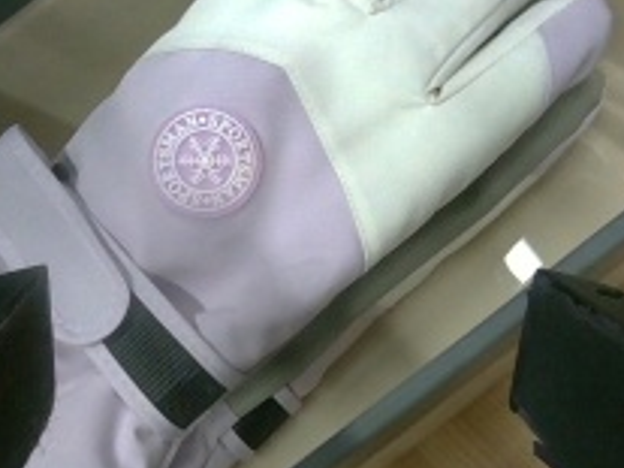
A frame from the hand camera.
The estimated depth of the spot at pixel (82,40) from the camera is 9.5 inches.
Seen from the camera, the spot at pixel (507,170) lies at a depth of 8.0 inches.
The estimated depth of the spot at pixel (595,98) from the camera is 8.7 inches.
